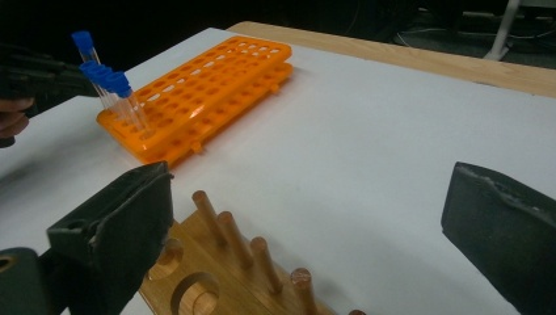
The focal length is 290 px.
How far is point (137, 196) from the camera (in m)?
0.069
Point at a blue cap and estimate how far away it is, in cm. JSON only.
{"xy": [81, 37], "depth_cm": 29.0}
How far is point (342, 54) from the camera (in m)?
0.485
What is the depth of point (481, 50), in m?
1.536
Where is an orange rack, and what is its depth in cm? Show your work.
Pixel: (201, 95)
Opposite edges: (124, 146), (290, 52)
Size in pixels = √((290 − 124)² + (146 − 52)²) = 191 px
Physical size ≈ 23.6 cm
Depth = focal length × physical size ÷ size in pixels = 290 × 23.6 ÷ 191 = 35.8 cm
